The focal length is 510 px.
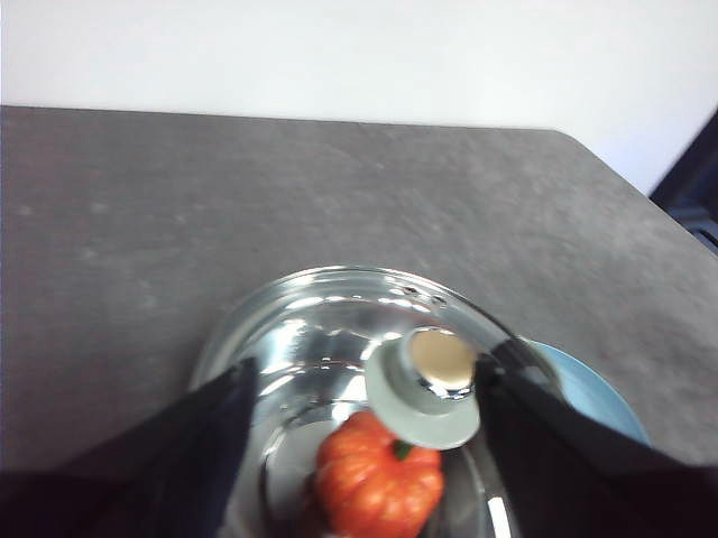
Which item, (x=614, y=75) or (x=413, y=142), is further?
(x=614, y=75)

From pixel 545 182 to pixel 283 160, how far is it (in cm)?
49.6

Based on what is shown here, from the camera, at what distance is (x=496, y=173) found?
895 millimetres

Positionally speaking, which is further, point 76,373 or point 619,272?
point 619,272

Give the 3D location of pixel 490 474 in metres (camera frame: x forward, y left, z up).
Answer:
(0.388, -0.094, -0.156)

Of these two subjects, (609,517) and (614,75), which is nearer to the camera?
(609,517)

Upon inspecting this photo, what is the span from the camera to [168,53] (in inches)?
25.83

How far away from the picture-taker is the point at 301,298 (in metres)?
0.352

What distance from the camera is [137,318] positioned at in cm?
45.4

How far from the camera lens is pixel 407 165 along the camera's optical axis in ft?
2.689

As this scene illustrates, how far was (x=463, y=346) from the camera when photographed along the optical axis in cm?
27.4

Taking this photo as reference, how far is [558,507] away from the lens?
0.295 ft

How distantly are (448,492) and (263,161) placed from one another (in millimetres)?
486

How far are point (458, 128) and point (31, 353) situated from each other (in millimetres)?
819

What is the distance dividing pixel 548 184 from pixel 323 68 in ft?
1.472

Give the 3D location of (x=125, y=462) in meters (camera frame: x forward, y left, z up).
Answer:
(0.080, 0.038, -0.030)

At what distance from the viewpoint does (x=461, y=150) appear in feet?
3.037

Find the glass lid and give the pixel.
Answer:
[337,371]
